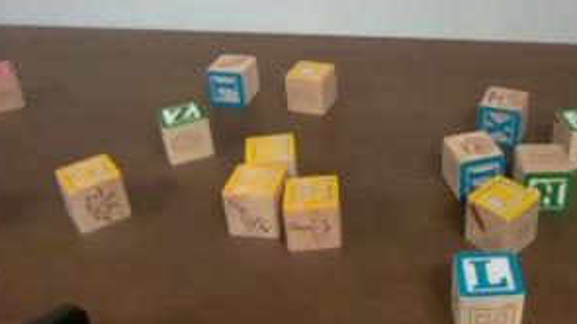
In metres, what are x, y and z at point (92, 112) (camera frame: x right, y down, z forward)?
(-0.152, -0.041, 0.542)

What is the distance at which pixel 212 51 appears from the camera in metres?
0.626

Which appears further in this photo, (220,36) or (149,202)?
(220,36)

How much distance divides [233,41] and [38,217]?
0.915 ft

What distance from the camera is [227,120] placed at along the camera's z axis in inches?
20.01

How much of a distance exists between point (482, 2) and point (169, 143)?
31.7 centimetres

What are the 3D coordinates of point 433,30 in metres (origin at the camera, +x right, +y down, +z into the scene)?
(0.141, -0.129, 0.601)

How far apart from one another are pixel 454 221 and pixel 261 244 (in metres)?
0.116

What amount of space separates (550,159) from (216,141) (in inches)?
9.50

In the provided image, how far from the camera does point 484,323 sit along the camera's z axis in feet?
0.967

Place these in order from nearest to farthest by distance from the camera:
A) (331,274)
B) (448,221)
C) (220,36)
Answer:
(331,274)
(448,221)
(220,36)

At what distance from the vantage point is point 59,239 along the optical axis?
1.339ft

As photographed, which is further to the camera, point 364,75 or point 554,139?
point 364,75

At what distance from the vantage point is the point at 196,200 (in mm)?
426

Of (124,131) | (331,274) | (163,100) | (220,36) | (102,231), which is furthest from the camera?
(220,36)

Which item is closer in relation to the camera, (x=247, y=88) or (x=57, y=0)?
(x=247, y=88)

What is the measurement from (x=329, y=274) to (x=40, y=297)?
15.2 centimetres

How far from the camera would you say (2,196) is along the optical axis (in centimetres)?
45.3

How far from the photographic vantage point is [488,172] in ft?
1.248

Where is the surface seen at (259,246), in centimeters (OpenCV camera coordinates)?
(-1.5, 4.8, 38.0)

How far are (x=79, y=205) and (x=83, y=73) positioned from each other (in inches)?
9.37

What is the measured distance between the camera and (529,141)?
0.442 metres

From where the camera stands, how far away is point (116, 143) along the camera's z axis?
0.496m
